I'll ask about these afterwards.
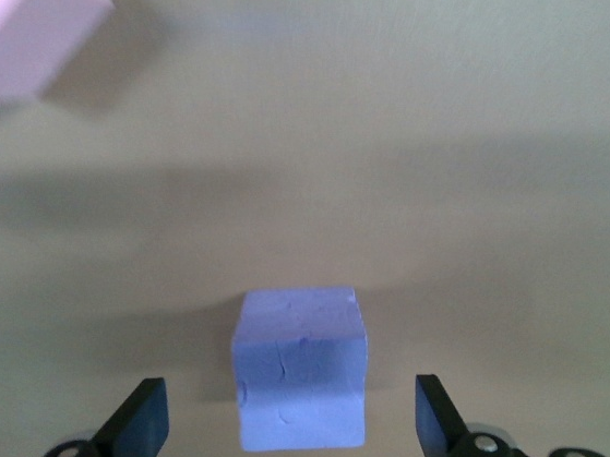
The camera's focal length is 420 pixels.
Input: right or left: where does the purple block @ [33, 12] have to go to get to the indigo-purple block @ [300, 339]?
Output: right
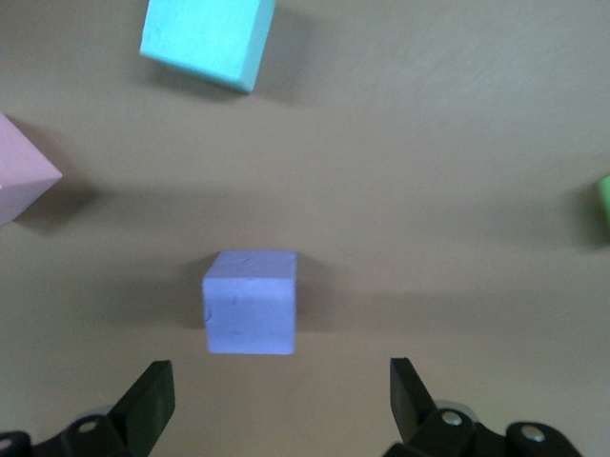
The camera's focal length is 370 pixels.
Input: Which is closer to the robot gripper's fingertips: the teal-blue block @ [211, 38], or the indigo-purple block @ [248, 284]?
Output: the indigo-purple block
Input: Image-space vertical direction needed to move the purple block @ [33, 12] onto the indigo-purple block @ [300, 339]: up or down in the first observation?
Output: down
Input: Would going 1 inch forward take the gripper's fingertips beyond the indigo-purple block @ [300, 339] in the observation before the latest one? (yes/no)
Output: yes
